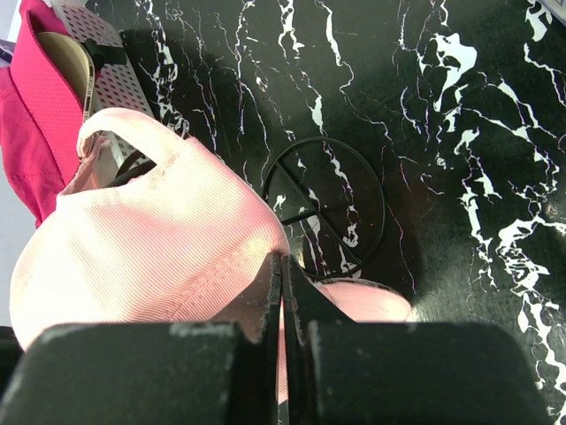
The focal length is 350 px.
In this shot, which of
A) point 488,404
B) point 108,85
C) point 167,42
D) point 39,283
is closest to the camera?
point 488,404

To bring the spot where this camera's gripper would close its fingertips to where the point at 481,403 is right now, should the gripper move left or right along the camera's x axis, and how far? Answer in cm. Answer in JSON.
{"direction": "right", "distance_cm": 1.8}

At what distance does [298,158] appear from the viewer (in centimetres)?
35.7

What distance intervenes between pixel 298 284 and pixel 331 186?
0.795ft

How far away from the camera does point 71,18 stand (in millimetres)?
424

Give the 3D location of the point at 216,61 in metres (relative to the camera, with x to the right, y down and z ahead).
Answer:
(-0.083, -0.183, 0.407)

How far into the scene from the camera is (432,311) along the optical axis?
0.297 meters

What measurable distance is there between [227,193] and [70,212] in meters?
0.066

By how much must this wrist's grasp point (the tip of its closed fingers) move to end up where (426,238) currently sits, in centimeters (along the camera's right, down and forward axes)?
(12.0, -0.1, 14.3)

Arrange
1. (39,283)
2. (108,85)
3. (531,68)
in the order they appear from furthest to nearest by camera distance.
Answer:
(108,85)
(531,68)
(39,283)

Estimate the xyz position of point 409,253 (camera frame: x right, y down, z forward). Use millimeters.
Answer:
(107, 33, 302)

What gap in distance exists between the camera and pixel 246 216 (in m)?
0.142

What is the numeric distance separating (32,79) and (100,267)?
0.321 meters

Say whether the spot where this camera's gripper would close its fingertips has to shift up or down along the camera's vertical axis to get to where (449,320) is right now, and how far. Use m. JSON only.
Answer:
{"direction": "down", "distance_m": 0.069}

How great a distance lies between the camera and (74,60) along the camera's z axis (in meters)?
0.348

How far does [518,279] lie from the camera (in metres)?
0.256

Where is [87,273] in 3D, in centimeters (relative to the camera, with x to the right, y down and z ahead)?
(-7.9, 2.2, 13.6)

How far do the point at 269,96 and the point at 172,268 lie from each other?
27.6cm

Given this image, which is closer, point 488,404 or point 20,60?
point 488,404

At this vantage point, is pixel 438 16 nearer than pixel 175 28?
Yes

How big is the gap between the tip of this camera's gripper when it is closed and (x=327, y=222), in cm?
20.1

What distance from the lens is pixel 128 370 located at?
0.031 metres

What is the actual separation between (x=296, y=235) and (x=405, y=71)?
0.611ft

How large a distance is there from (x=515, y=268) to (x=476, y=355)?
0.273 meters

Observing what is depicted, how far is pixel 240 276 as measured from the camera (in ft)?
0.472

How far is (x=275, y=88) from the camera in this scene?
0.362 metres

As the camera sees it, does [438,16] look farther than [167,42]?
No
